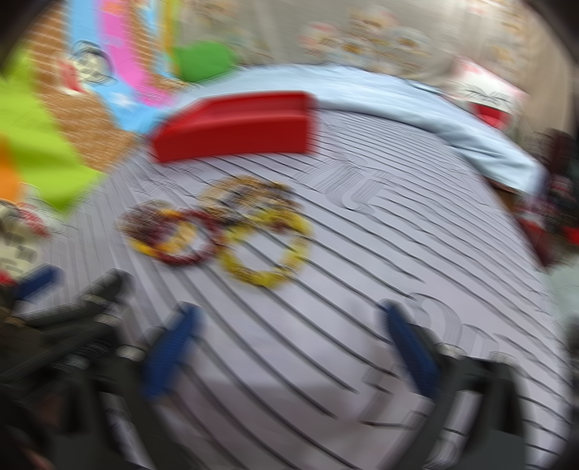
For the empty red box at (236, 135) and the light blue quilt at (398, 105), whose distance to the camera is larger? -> the light blue quilt
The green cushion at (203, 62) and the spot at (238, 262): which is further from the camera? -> the green cushion at (203, 62)
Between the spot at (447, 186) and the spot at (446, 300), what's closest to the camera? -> the spot at (446, 300)
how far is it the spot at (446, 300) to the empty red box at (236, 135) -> 0.284 m
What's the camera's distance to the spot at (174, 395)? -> 0.095 m
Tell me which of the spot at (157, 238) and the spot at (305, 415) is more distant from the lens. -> the spot at (157, 238)
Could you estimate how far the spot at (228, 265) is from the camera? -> 0.156 m
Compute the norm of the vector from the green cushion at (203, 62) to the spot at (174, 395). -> 1.219 m
